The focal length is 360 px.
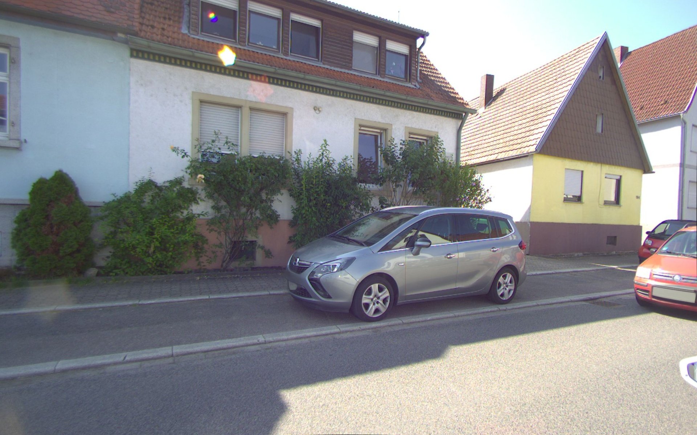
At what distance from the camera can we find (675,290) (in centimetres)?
630

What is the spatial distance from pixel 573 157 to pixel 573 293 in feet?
28.7

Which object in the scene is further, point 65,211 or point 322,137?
point 322,137

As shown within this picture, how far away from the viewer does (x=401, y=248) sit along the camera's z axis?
531 cm

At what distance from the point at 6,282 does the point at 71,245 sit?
101 centimetres

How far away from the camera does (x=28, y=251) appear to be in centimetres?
620

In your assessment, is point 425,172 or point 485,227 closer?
point 485,227

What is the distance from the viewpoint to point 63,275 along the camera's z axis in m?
6.28

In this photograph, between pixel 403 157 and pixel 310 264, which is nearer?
pixel 310 264

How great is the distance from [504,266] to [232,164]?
569cm

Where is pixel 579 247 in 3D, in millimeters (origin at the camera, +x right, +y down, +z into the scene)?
(9110, 1041, 14254)

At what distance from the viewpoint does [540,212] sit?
43.4ft

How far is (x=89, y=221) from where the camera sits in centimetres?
671

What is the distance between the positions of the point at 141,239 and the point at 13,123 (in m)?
3.00

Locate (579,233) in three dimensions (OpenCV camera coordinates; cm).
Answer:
(906, 52, 1416)

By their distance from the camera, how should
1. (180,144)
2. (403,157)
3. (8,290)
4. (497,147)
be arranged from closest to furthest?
1. (8,290)
2. (180,144)
3. (403,157)
4. (497,147)

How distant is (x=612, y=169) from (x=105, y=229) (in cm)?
1804

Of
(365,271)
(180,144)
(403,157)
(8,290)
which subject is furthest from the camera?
(403,157)

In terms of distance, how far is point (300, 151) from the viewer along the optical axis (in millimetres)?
8940

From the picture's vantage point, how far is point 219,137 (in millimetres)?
8270

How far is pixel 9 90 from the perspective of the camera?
646cm

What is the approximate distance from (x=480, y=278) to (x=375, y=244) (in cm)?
215

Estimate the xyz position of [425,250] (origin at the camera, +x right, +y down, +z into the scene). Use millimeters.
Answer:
(1145, 452, 5525)
